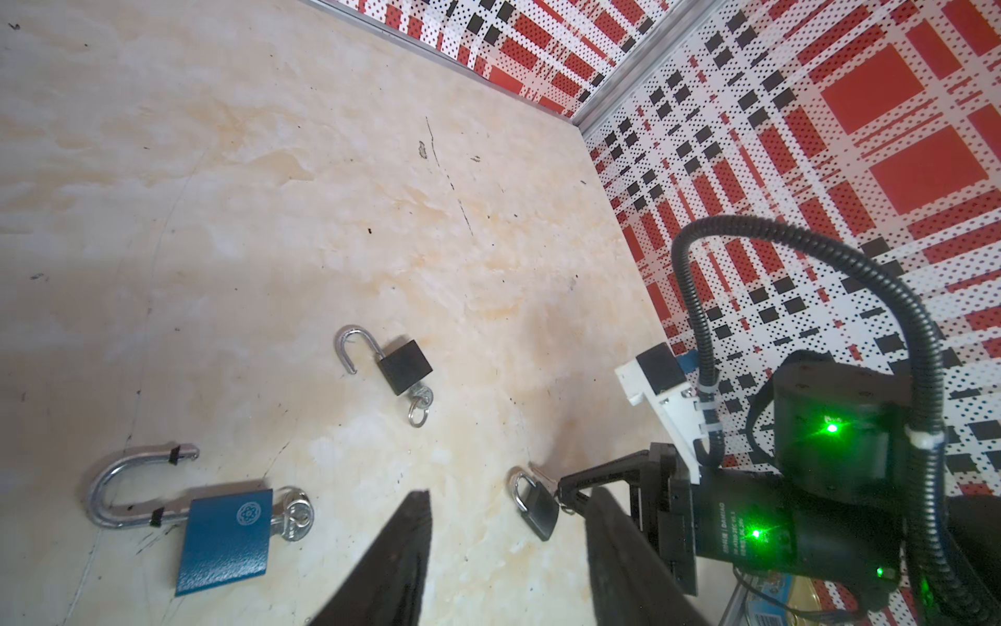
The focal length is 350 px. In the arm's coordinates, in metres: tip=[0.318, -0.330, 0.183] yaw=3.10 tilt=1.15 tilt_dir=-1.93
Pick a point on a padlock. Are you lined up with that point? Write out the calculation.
Padlock: at (540, 507)
Spot straight below the gripper: (335, 539)
Offset right in the image ~ 0.154 m
Offset up in the image ~ 0.024 m
Image right, in the arm's axes = (cos(yaw), sin(yaw)) = (cos(3.10), sin(3.10)) = (-0.999, 0.042)
Image up, in the arm's axes = (-sin(yaw), cos(yaw)) = (-0.042, -0.999)
Move = offset right * image right + offset up * image up = 0.154 * (-0.999, 0.042) + 0.024 * (-0.042, -0.999) = (-0.155, -0.018) m
New position = tip + move = (0.318, -0.330) + (-0.155, -0.018) = (0.163, -0.348) m
Length of the move = sqrt((-0.155)**2 + (-0.018)**2) = 0.156 m
Lined up (within 0.02 m)? 0.156 >= 0.02, so no
